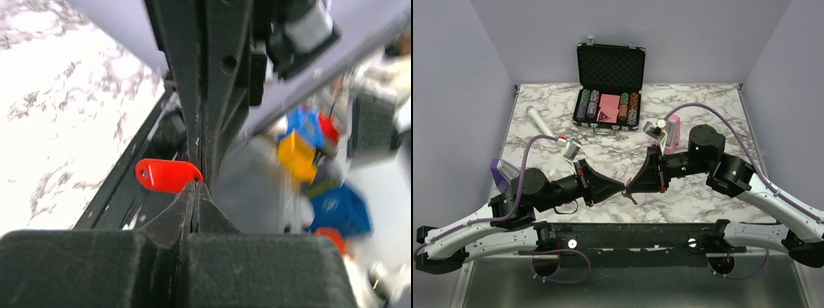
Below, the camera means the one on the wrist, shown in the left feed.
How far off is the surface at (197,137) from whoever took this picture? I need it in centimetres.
14.7
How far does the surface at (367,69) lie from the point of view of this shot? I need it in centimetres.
130.1
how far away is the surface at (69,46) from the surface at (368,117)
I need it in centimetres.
74.3
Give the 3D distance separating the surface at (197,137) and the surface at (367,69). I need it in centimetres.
150.0
